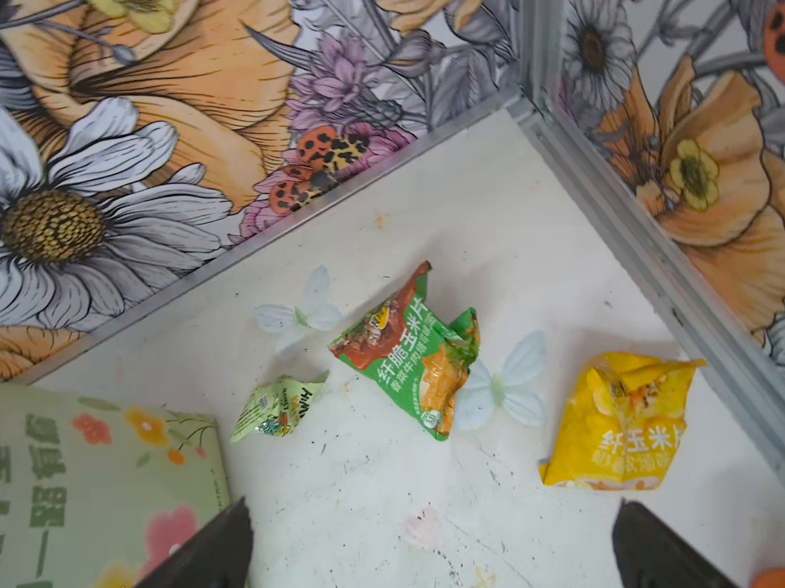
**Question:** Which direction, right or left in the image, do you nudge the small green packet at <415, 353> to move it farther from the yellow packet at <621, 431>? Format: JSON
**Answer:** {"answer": "left"}

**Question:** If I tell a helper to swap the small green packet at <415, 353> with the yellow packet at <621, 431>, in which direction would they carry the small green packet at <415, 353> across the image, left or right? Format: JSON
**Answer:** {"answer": "right"}

